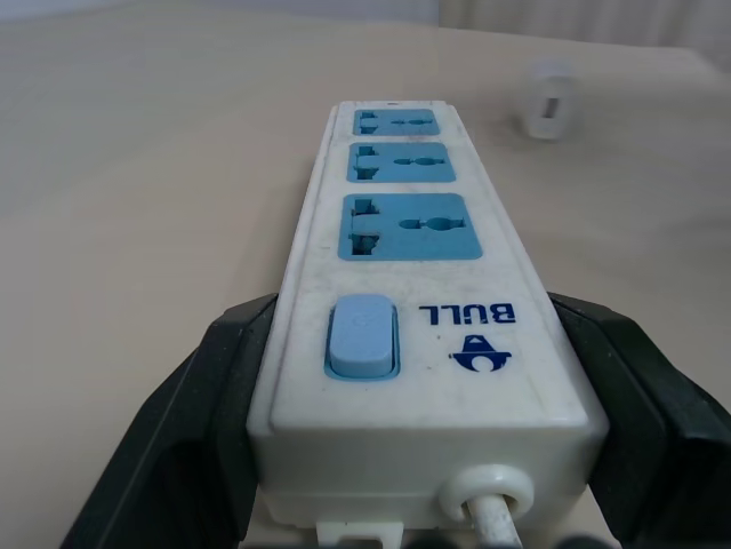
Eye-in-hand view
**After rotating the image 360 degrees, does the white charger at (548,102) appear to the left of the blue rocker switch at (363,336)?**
no

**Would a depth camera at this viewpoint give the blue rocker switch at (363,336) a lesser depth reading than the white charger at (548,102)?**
yes

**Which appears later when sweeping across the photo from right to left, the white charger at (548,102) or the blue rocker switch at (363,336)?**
the blue rocker switch

